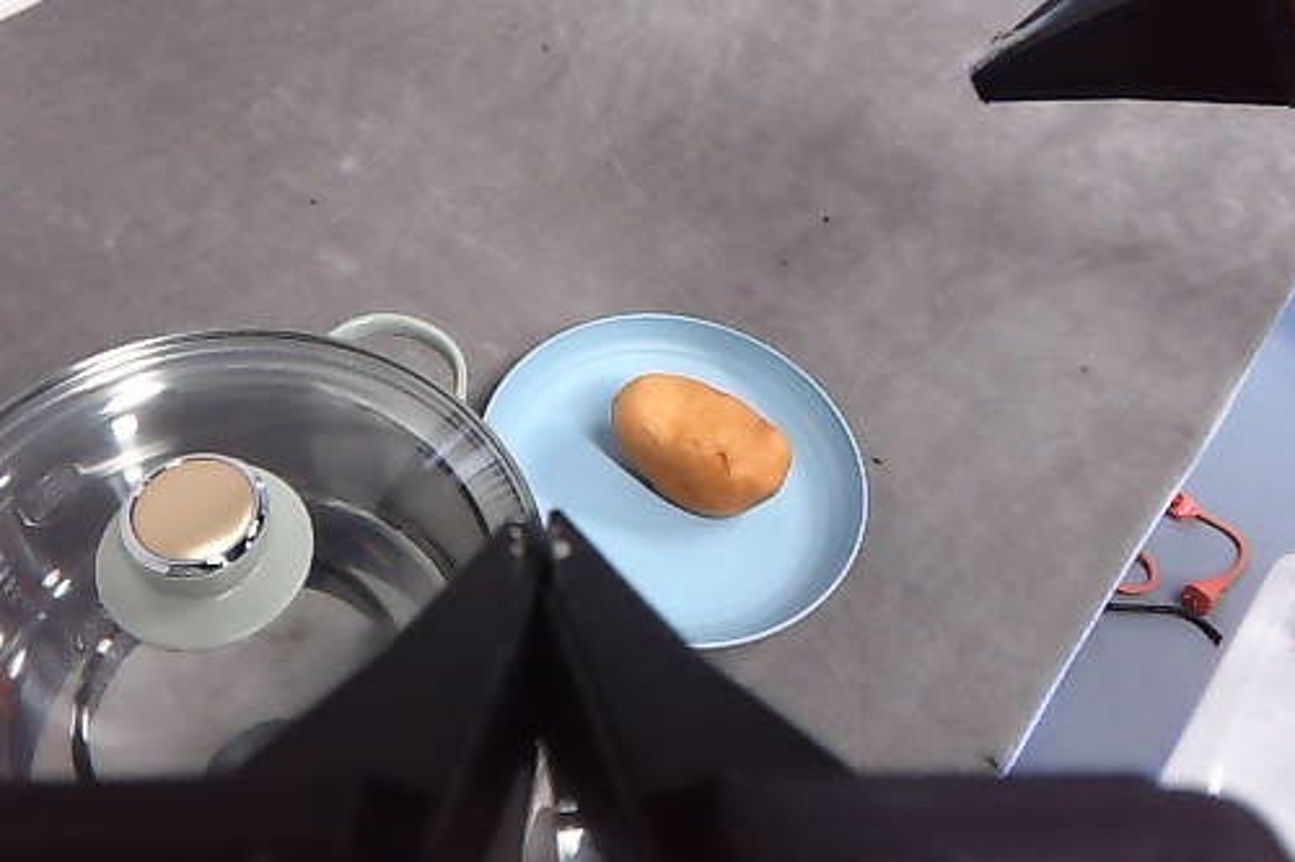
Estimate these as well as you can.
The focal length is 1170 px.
Does the potato stretch wider than 0.9 inches? (Y/N) Answer: Y
What is the true length of the potato, not its size in pixels in inches? Just the number. Answer: 3.6
At what distance from the camera does the potato appear in inches? Just the number. Answer: 23.0
Depth reading at the plate at (729, 581) in inches? Just the number. Answer: 23.2
